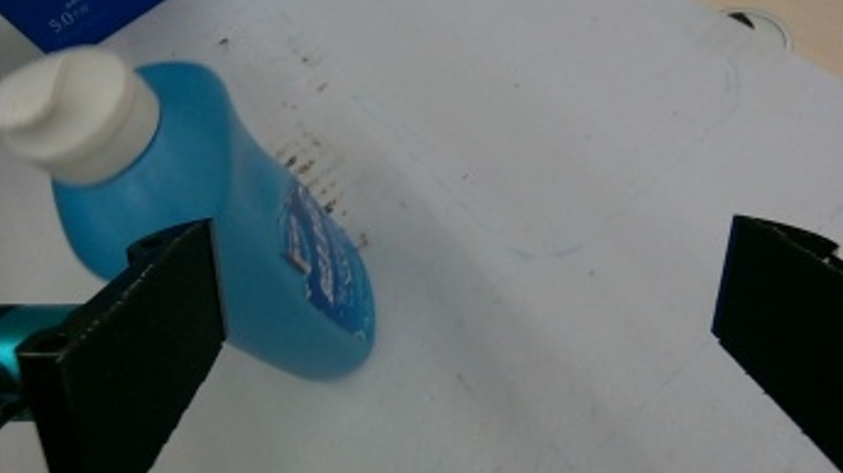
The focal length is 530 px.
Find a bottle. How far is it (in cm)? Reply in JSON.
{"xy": [143, 145], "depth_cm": 13.9}
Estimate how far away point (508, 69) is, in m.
0.343
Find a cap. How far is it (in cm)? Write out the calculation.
Pixel: (74, 104)
Edge pixels: (27, 161), (124, 64)
Apparent size = sqrt((124 - 27)^2 + (161 - 64)^2) = 137 px
Real size: about 3.3 cm
Distance = focal length * real size / apparent size = 530 * 3.3 / 137 = 12.8 cm
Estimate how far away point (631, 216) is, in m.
0.282
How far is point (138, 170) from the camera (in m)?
0.140
